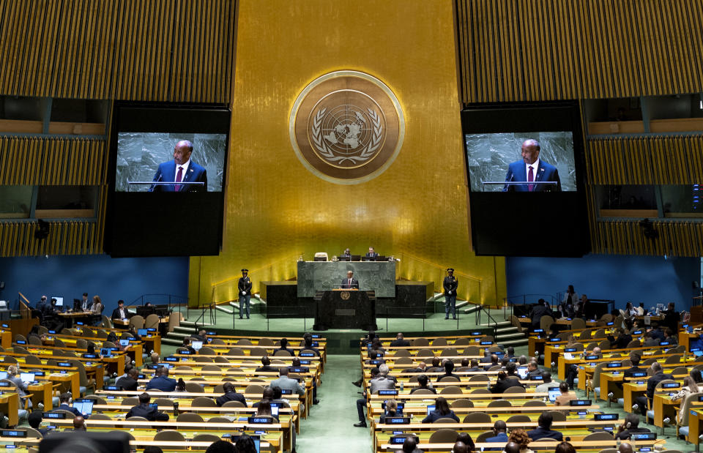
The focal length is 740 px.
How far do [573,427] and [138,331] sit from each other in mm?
11277

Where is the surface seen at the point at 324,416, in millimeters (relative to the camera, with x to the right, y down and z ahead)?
(-455, 3231, 12609)

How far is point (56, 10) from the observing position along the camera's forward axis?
60.5 ft

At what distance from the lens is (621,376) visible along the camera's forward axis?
12.5 metres

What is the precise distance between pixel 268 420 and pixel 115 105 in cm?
1259

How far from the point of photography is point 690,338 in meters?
16.2

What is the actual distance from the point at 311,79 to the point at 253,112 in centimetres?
204

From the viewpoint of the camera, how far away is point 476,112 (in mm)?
18875

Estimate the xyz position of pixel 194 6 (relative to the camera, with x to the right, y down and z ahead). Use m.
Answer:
(-4.11, -5.75, 19.38)

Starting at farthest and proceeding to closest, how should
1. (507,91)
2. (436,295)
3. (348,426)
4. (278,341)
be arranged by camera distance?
(436,295) > (507,91) > (278,341) > (348,426)

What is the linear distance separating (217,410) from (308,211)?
542 inches

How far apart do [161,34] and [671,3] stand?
1277 centimetres

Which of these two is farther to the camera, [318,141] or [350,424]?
[318,141]

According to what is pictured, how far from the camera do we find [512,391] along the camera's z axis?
10.9 m

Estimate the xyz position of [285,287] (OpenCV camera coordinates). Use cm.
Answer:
(-186, 171, 2083)

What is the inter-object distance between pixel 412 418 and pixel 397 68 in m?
15.1

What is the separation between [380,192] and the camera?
23.1m

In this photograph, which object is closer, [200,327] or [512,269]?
[200,327]

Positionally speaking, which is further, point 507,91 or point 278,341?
point 507,91

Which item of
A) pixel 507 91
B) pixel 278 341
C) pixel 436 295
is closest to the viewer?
pixel 278 341

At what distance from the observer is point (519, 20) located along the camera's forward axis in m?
19.1

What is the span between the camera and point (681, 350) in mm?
14328

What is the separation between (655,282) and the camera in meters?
22.4
